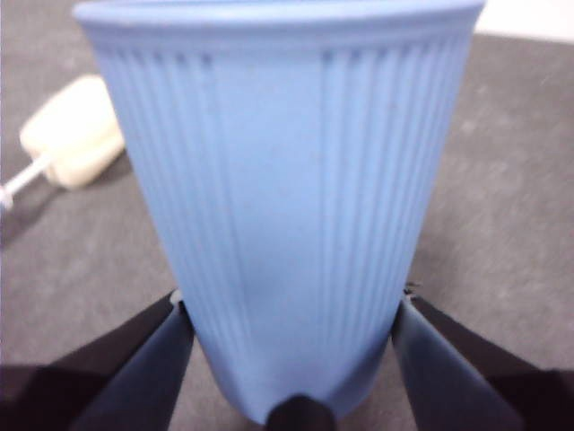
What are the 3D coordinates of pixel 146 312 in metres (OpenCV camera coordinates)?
(-0.038, 0.025, 0.104)

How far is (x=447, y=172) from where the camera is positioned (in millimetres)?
317

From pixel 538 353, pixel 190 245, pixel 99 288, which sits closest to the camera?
pixel 190 245

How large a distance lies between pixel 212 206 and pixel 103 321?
0.170m

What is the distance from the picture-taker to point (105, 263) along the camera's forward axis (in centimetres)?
23.7

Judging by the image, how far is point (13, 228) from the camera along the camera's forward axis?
25.8 centimetres

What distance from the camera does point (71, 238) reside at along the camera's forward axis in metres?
0.252

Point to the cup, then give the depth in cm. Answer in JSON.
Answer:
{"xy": [287, 197], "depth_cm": 6.7}

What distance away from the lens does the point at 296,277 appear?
0.257ft

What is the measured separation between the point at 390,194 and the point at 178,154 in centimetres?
3.7

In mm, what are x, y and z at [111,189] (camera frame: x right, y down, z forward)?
(-131, -18, 291)

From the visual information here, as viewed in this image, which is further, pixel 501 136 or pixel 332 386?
pixel 501 136

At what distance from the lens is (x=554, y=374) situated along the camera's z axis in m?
0.062

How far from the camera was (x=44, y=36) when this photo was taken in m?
0.545

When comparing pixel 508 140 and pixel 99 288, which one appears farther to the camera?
pixel 508 140

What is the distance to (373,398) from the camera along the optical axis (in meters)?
0.180

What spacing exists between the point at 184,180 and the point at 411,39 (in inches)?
1.62

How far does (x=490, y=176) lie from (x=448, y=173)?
31mm
